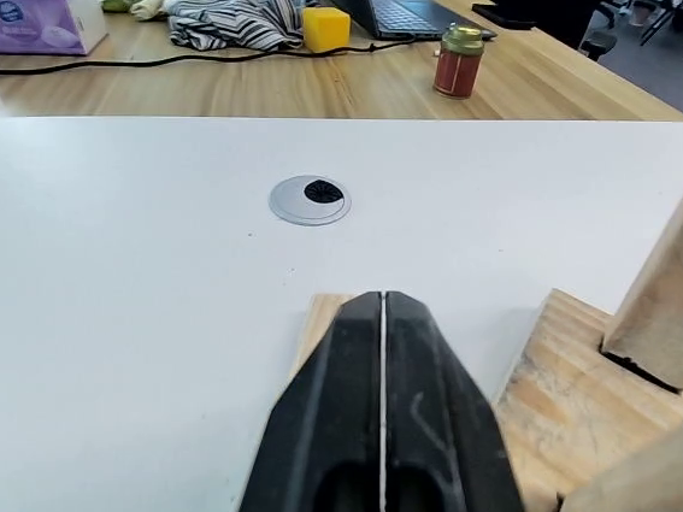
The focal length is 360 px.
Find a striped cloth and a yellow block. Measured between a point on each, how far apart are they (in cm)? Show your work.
Striped cloth: pixel (231, 10), depth: about 47.4 cm
Yellow block: pixel (327, 27), depth: about 49.3 cm
Gap across the image: about 12.1 cm
Depth gap = 49.3 - 47.4 = 1.9 cm
Distance = sqrt(gap across the image^2 + depth gap^2) = sqrt(12.1^2 + 1.9^2) = 12.2 cm
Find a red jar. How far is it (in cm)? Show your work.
Position in the image: (458, 59)
Edge pixels: (439, 57), (479, 65)
Size in the image = sqrt((479 - 439)^2 + (65 - 57)^2) = 41 px
True size: about 5.0 cm
Distance from the camera = focal length * true size / size in the image = 360 * 5.0 / 41 = 43.9 cm
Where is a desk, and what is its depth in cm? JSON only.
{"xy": [341, 82], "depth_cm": 46.0}
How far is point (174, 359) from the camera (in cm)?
17.6
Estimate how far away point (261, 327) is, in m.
0.193
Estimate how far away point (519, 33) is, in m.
0.734
